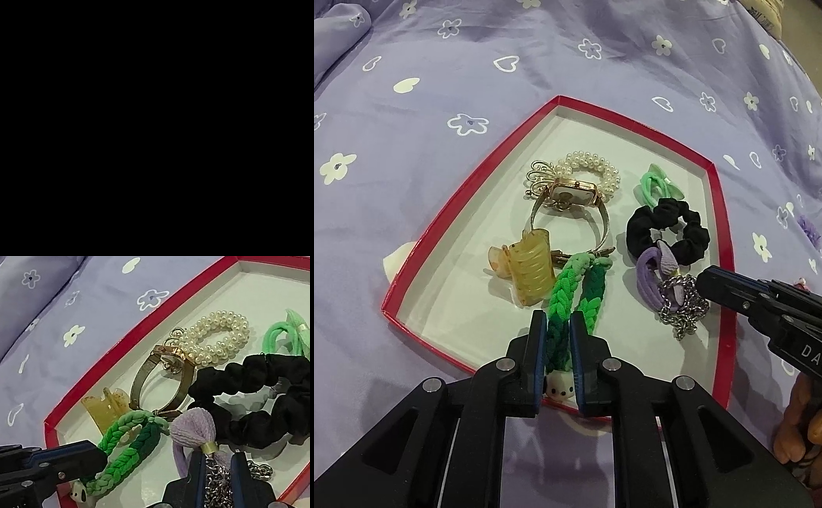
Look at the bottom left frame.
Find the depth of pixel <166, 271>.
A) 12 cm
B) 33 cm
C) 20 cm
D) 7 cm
B
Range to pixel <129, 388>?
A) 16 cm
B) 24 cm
B
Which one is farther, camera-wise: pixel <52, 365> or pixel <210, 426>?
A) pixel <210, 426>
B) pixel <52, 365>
B
